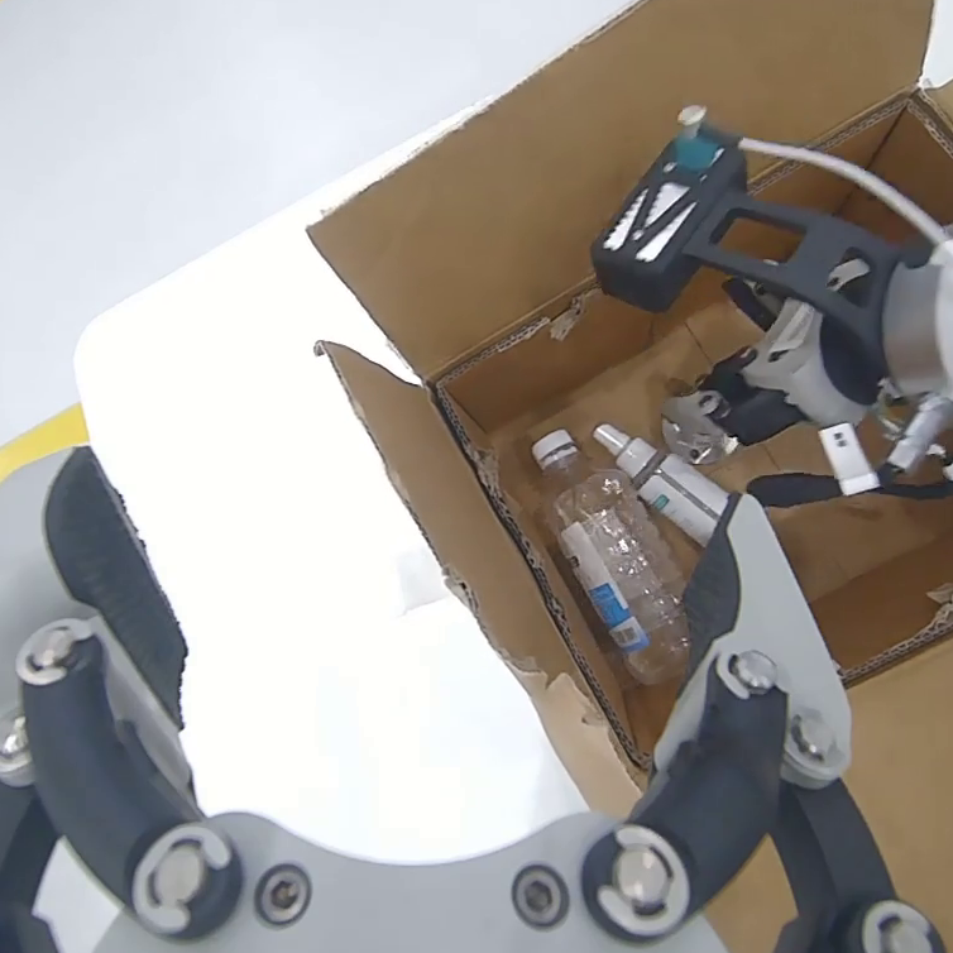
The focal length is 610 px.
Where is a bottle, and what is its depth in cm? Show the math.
Pixel: (622, 563)
Edges: (578, 578), (659, 533)
Size in pixels = √((659 - 578)² + (578 - 533)²) = 93 px
Physical size ≈ 6.4 cm
Distance from the camera = focal length · physical size / size in pixels = 610 · 6.4 / 93 = 42.0 cm
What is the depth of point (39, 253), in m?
1.47
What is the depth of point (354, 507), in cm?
52.0
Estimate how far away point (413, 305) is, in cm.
30.9
